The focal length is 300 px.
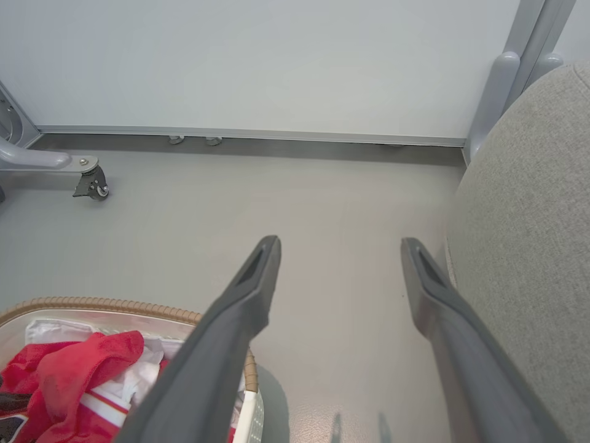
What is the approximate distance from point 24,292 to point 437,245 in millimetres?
675

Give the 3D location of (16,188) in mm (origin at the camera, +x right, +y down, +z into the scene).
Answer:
(-608, -72, 704)

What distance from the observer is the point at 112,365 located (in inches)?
10.41

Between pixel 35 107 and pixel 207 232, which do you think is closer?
pixel 207 232

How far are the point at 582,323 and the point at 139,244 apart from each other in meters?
0.590

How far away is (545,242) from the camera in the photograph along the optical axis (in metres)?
0.170

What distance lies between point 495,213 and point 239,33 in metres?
0.457

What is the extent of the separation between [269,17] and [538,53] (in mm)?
411

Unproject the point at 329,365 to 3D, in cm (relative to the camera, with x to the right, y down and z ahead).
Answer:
(4.4, 18.5, 38.5)

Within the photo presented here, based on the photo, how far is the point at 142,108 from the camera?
0.622m

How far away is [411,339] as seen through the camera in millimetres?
392

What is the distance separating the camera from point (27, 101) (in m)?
0.657

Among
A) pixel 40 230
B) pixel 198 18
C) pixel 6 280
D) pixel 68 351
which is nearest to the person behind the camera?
pixel 68 351

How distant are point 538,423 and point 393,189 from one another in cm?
55.7

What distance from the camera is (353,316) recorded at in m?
0.422

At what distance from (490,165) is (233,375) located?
0.902 ft

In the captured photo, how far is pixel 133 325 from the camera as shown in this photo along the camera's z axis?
32.2 cm

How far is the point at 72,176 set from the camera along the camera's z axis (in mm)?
705

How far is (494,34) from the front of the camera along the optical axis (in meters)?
0.404

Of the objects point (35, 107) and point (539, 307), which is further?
point (35, 107)

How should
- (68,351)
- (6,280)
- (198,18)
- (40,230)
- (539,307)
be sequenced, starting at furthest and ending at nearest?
(40,230), (6,280), (198,18), (68,351), (539,307)

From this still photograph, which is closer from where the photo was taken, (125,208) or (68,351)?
(68,351)

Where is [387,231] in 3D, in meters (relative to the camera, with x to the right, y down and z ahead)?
(0.161, 0.017, 0.511)
